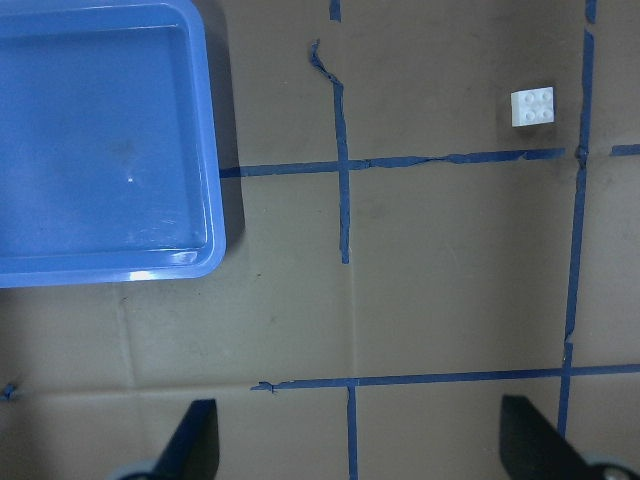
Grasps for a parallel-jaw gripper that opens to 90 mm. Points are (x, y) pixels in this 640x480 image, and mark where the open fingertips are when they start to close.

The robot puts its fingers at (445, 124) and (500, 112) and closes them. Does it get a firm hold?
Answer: No

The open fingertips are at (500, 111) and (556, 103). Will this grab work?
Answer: Yes

